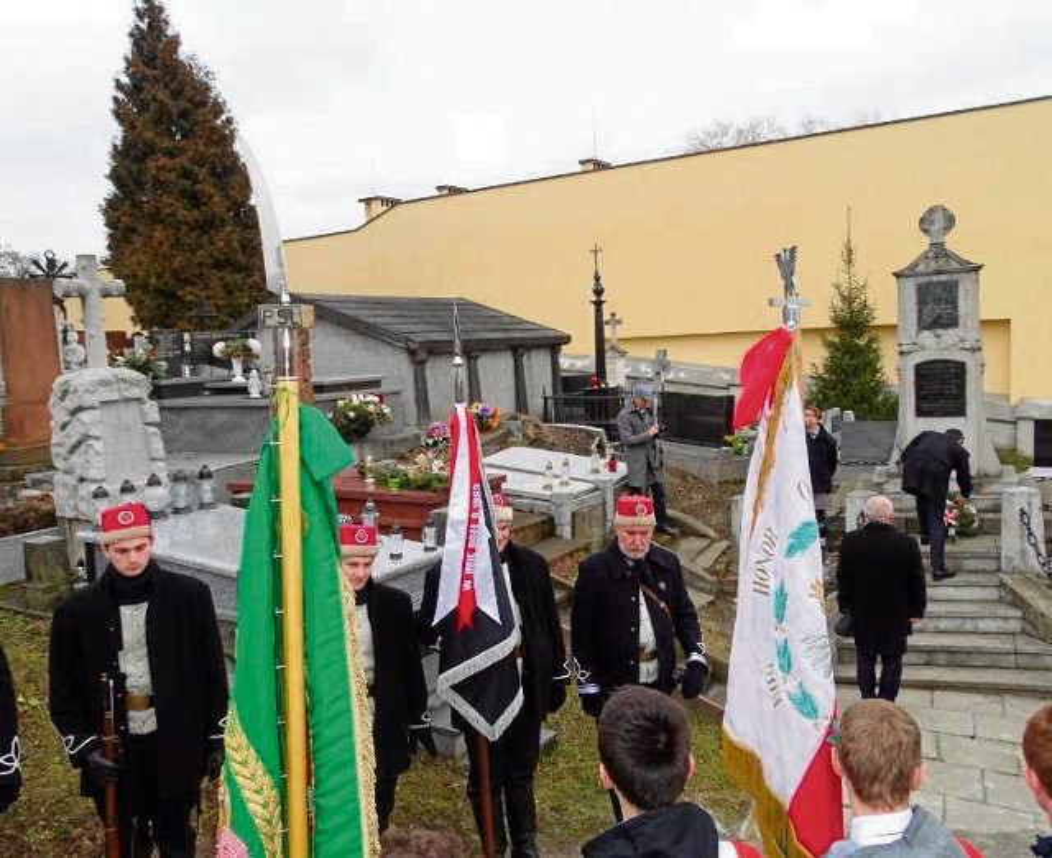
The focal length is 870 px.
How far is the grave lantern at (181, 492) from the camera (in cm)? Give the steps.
Opposite edges: (181, 470), (181, 513)
Physical size ≈ 37.6 cm
Size in the image = 513 - 470 = 43 px
Depth = focal length * physical size / size in the image = 870 * 37.6 / 43 = 760.7 cm
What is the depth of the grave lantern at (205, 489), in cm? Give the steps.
Opposite edges: (206, 464), (207, 508)
Physical size ≈ 38.6 cm
Size in the image = sqrt((207 - 206)^2 + (508 - 464)^2) = 44 px
Depth = focal length * physical size / size in the image = 870 * 38.6 / 44 = 763.2 cm
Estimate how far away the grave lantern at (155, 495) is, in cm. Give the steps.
Opposite edges: (152, 473), (161, 517)
Physical size ≈ 38.2 cm
Size in the image = sqrt((161 - 152)^2 + (517 - 473)^2) = 45 px
Depth = focal length * physical size / size in the image = 870 * 38.2 / 45 = 738.5 cm
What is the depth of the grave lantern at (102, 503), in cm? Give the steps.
Opposite edges: (95, 486), (100, 528)
Physical size ≈ 34.6 cm
Size in the image = sqrt((100 - 95)^2 + (528 - 486)^2) = 42 px
Depth = focal length * physical size / size in the image = 870 * 34.6 / 42 = 716.7 cm
